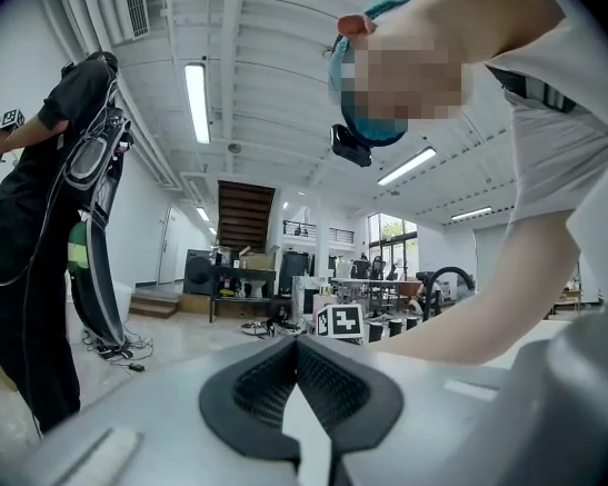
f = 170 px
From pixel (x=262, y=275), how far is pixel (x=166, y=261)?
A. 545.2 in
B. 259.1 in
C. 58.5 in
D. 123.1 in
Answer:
D. 123.1 in
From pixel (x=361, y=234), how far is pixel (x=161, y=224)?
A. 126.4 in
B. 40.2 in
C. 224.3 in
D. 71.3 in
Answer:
C. 224.3 in
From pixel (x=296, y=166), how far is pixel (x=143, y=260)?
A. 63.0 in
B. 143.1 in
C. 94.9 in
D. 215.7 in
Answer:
B. 143.1 in
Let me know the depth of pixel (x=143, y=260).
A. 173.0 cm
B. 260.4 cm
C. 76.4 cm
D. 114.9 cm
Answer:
B. 260.4 cm
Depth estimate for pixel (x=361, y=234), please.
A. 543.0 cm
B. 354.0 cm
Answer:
A. 543.0 cm
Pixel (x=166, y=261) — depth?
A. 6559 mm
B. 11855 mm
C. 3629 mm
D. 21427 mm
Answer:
C. 3629 mm
